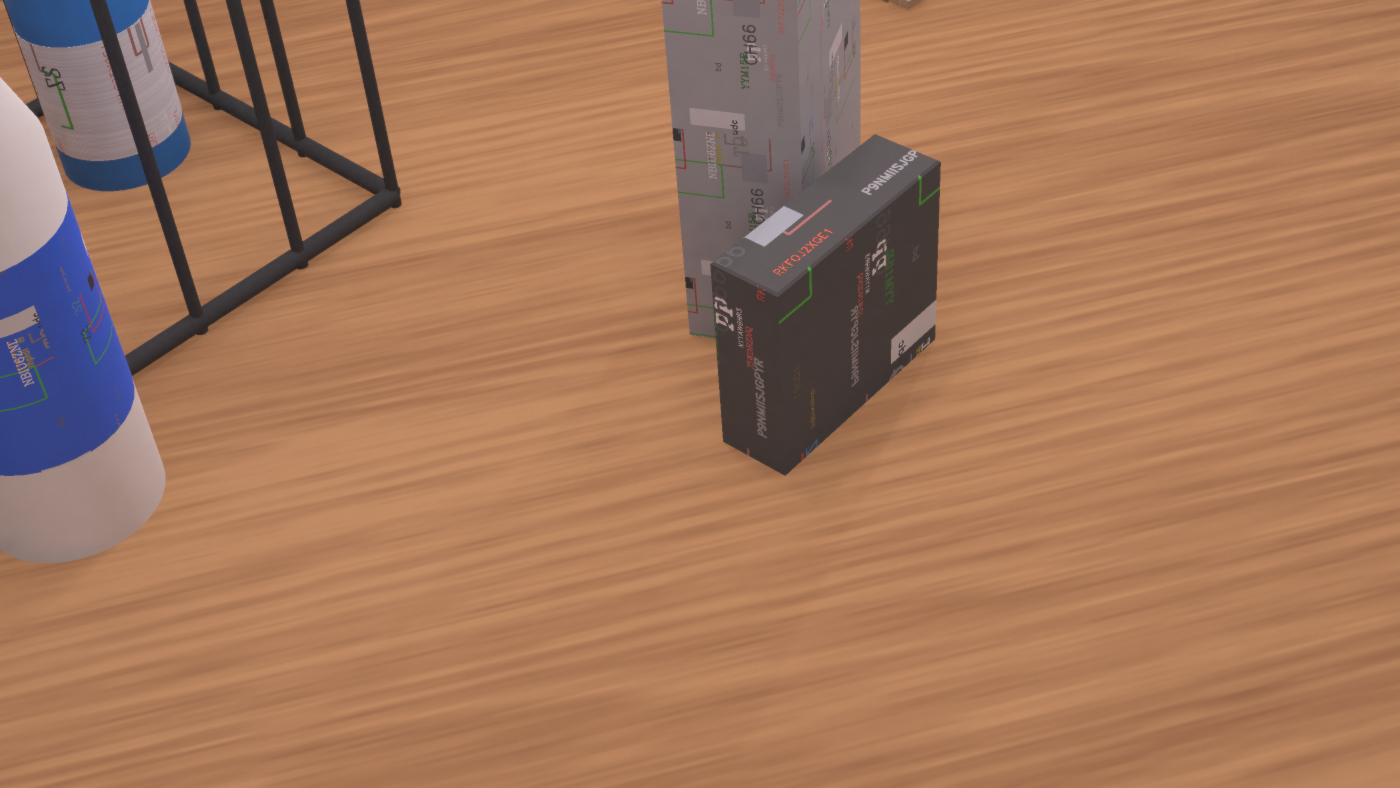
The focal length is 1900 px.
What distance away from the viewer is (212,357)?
0.68 meters

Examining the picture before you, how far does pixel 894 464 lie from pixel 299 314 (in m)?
0.23

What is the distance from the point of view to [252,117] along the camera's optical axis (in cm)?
77.9

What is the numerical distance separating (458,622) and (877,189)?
188 millimetres

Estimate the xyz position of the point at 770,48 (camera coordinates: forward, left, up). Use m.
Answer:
(0.582, -0.022, 0.106)

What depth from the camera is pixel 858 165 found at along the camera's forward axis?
612 mm

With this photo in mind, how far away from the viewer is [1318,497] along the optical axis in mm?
599

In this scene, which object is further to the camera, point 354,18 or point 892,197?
point 354,18

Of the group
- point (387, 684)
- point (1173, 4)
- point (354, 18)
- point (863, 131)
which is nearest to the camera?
point (387, 684)

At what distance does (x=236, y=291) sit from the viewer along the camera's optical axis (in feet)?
2.28

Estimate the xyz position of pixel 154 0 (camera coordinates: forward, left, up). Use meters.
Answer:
(0.867, 0.249, 0.179)

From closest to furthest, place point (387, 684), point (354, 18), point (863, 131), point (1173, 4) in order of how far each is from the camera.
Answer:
1. point (387, 684)
2. point (354, 18)
3. point (863, 131)
4. point (1173, 4)

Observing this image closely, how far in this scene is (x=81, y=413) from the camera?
0.58m

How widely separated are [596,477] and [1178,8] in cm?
35.8

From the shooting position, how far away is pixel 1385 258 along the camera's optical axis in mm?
682

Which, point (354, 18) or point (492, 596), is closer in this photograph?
point (492, 596)

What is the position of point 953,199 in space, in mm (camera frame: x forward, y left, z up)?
(723, -96, 74)

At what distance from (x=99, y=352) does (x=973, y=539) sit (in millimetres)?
275

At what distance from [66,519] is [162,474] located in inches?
1.62

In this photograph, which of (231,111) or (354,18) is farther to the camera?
(231,111)

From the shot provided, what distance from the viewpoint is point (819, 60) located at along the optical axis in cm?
61.2

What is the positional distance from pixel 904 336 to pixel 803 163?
0.07 metres

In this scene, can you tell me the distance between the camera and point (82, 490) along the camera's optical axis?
0.60m
